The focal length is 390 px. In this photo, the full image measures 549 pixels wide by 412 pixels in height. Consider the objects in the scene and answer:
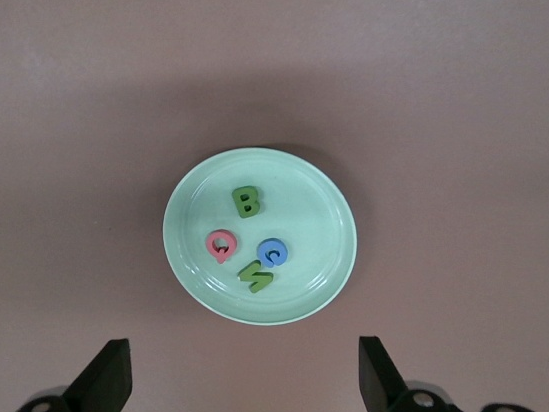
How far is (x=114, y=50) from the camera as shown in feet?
1.219

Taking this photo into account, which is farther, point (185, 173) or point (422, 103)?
point (185, 173)

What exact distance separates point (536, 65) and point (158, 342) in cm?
50.1

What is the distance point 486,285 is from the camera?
0.408 metres

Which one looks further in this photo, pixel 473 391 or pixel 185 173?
pixel 473 391

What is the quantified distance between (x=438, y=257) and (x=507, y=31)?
218mm

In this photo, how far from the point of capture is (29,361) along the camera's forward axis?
0.529 m

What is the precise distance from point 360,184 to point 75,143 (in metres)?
0.303

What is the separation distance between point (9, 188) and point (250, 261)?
0.953ft

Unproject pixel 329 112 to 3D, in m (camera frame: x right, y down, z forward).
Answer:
(0.052, -0.089, 0.368)

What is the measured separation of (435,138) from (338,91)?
0.102m

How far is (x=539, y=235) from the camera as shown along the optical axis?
383 mm

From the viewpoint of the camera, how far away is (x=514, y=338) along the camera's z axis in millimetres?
426

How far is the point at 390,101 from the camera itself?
35.7cm

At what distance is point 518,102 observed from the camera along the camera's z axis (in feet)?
1.130

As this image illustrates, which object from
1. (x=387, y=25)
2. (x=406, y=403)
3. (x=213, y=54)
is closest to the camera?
(x=406, y=403)

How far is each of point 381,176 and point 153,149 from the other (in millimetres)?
234

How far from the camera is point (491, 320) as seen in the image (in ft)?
1.383

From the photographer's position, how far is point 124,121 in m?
0.395

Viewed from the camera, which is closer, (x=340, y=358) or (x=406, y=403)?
(x=406, y=403)

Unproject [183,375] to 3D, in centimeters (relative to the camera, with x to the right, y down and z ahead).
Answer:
(-11.9, 22.1, 50.3)

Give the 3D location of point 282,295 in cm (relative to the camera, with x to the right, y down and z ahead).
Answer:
(0.9, 10.0, 43.3)

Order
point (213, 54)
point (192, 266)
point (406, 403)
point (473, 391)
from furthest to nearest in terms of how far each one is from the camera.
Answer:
point (473, 391), point (192, 266), point (213, 54), point (406, 403)
